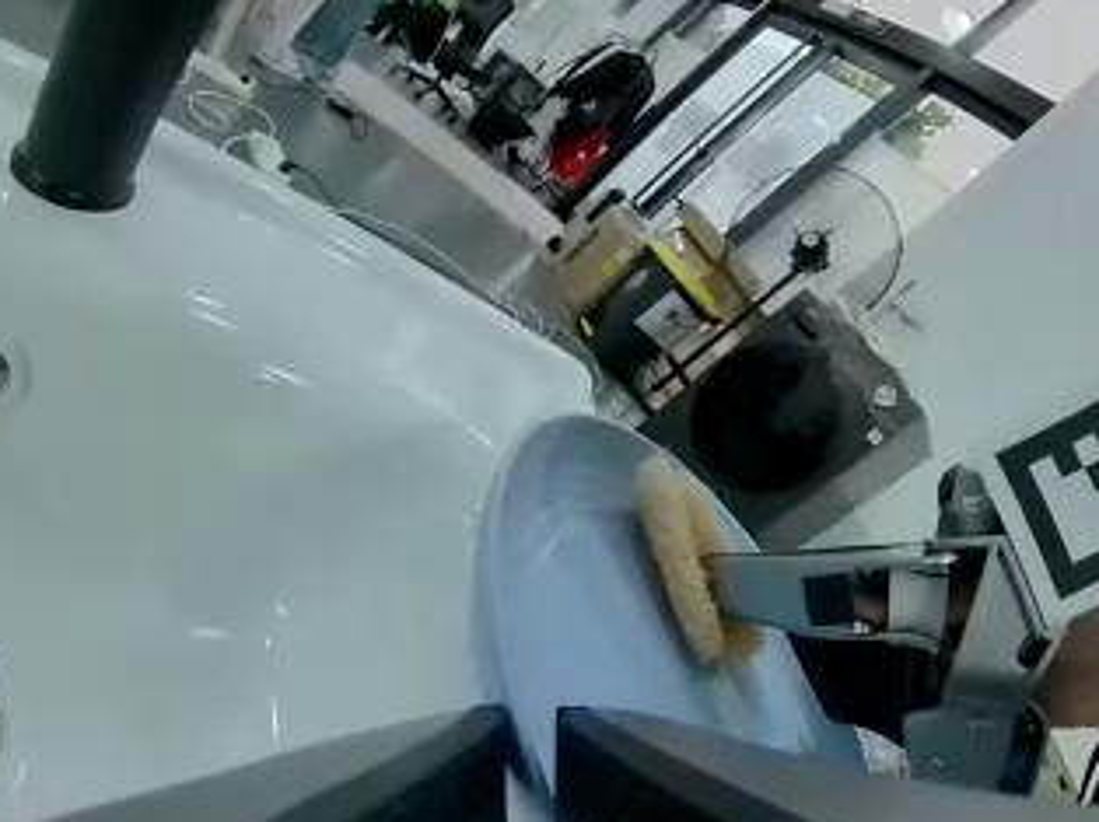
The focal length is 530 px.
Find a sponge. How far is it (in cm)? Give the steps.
Position in the image: (677, 512)
Endpoints: (653, 461), (732, 663)
Apparent span = √((732 − 653)² + (663 − 461)²) = 217 px
True span ≈ 9.8 cm
Distance from the camera = focal length × true span ÷ apparent span = 530 × 9.8 ÷ 217 = 23.9 cm
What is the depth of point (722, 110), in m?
3.24
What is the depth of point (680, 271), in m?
2.12
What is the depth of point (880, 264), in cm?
207.9
